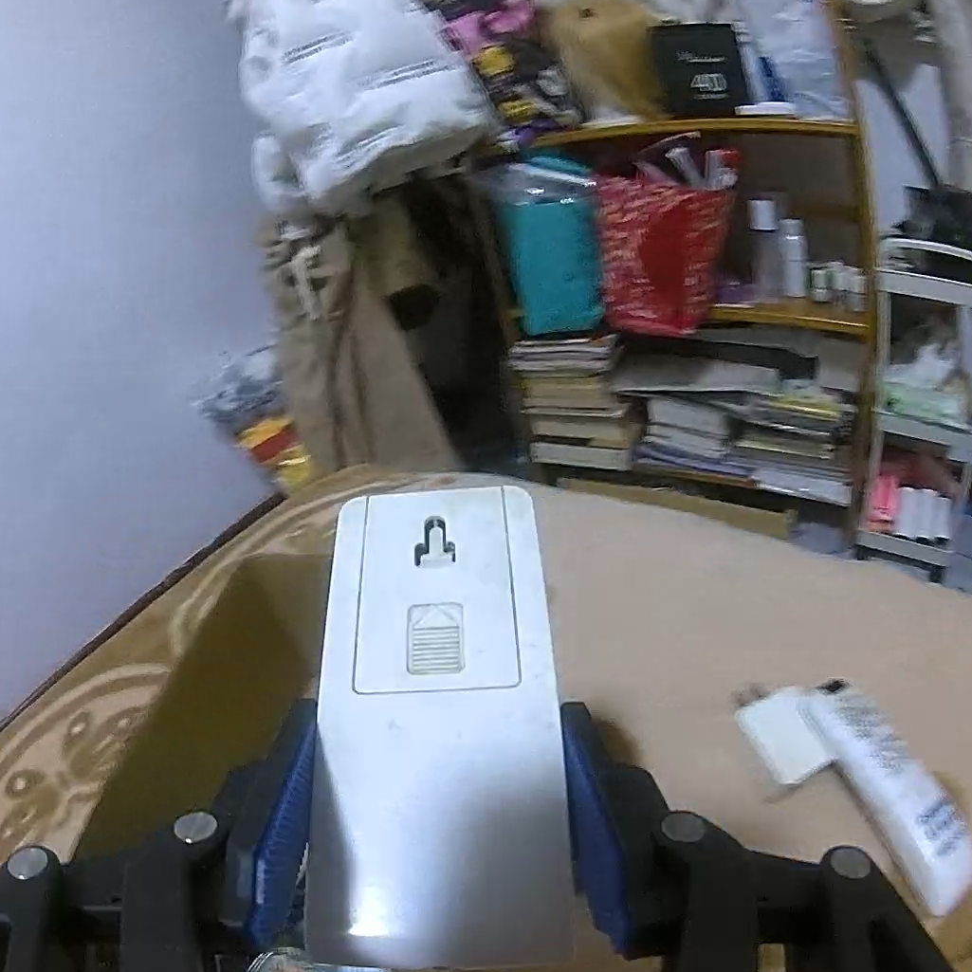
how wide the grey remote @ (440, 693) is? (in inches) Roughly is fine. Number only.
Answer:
2
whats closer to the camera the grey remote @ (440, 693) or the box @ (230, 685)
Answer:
grey remote
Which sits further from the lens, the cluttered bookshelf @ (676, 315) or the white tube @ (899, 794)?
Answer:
cluttered bookshelf
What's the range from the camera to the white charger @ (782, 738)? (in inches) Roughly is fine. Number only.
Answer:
10
